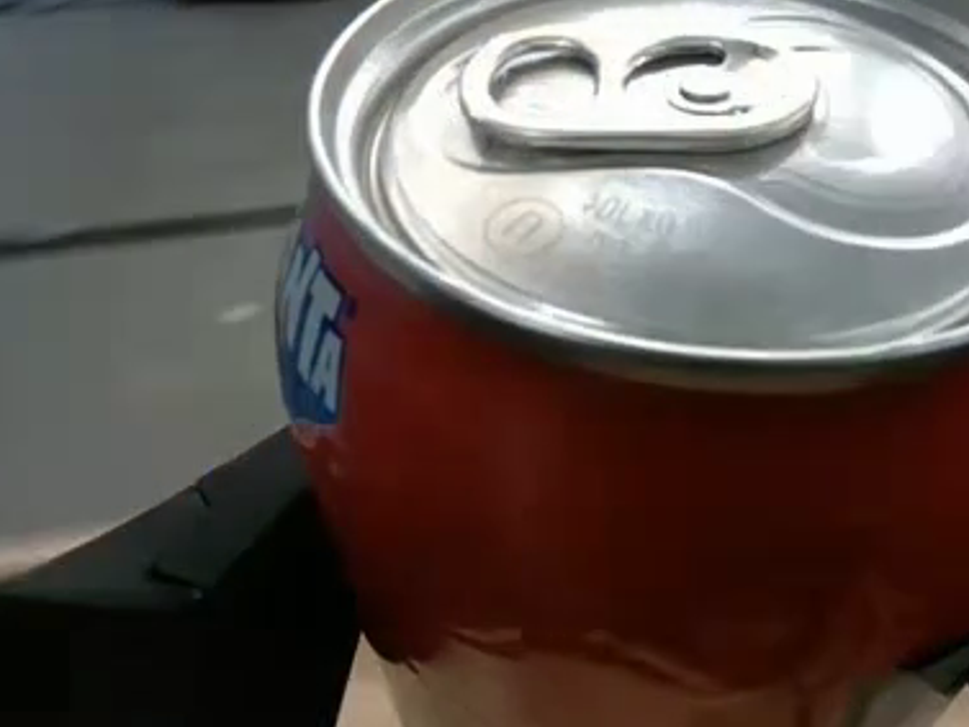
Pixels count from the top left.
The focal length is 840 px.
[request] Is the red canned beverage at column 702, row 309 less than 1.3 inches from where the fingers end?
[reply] no
